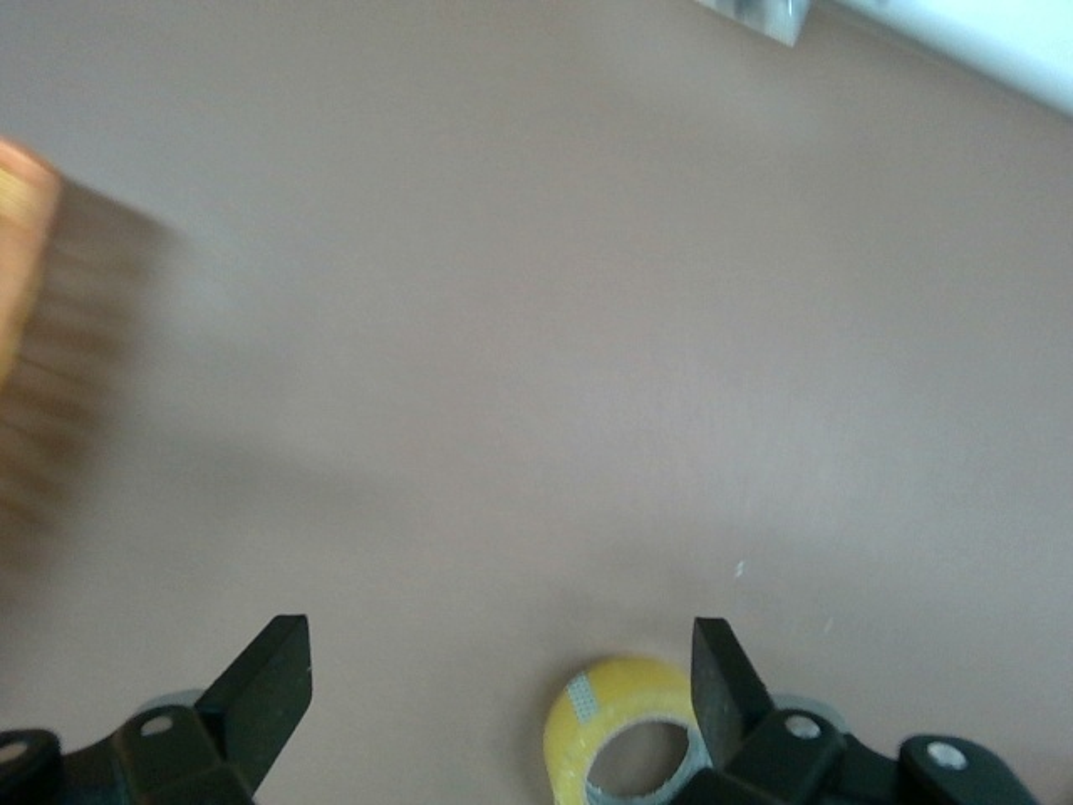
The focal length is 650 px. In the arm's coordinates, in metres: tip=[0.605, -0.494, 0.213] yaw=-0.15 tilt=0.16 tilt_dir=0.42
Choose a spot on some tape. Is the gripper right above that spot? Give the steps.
Tape: at (627, 691)
Where the gripper would land: (474, 518)
Offset right in the image ≈ 0.081 m
Offset up in the image ≈ -0.091 m
Image right, in the arm's axes = (cos(yaw), sin(yaw)) = (cos(-0.15), sin(-0.15)) = (0.989, -0.149)
Image up, in the arm's axes = (-sin(yaw), cos(yaw)) = (0.149, 0.989)
Move = offset right · image right + offset up · image up = 0.081 · (0.989, -0.149) + (-0.091) · (0.149, 0.989) = (0.067, -0.102) m
Goal = tip + move = (0.605, -0.494) + (0.067, -0.102) = (0.672, -0.596) m
Distance to move = √(0.067² + (-0.102)²) = 0.122 m
Lined up (within 0.02 m)? 0.122 ≥ 0.02, so no
